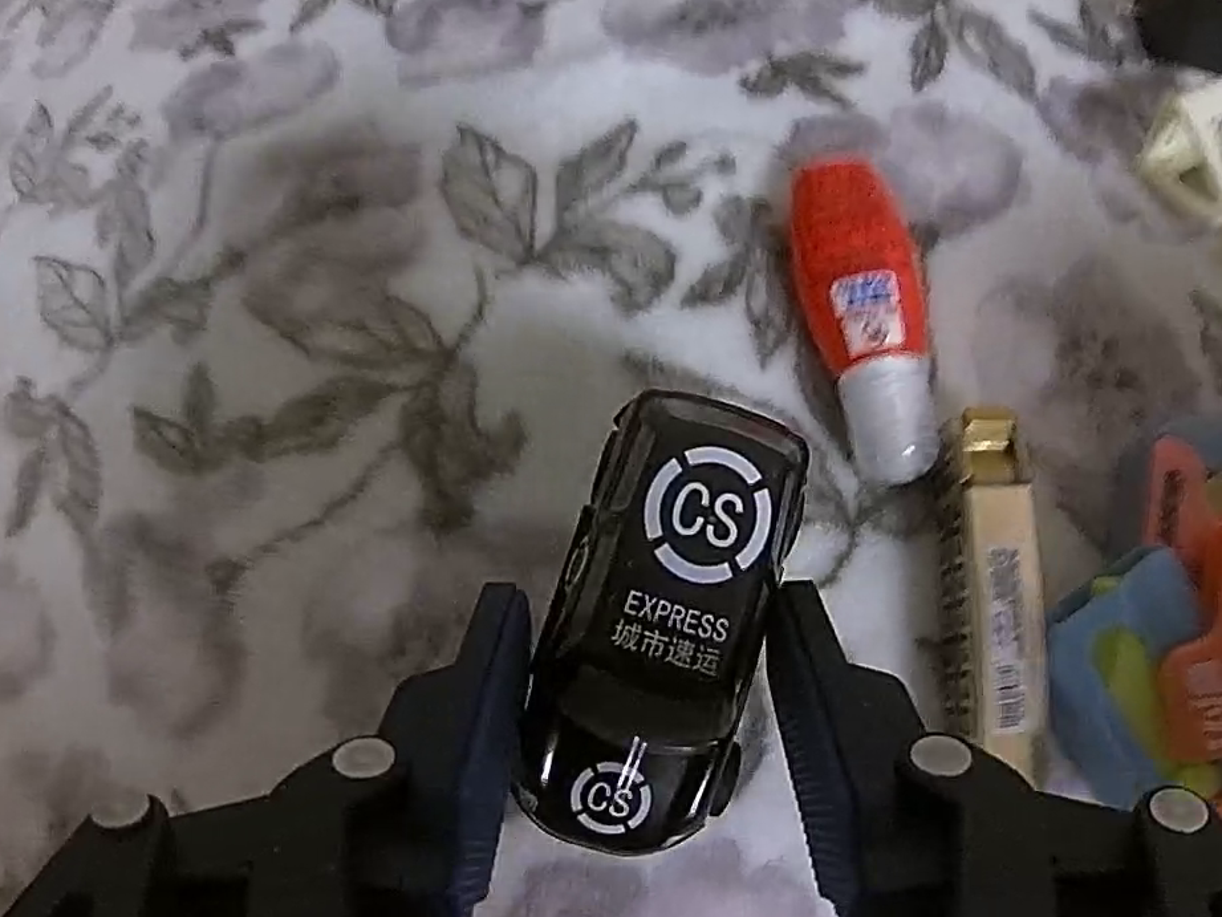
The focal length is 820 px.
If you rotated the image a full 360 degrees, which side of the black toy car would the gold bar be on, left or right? right
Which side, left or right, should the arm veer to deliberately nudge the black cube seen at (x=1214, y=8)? right
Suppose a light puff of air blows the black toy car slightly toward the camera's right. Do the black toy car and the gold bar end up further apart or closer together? closer together
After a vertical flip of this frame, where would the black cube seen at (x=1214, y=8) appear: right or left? right
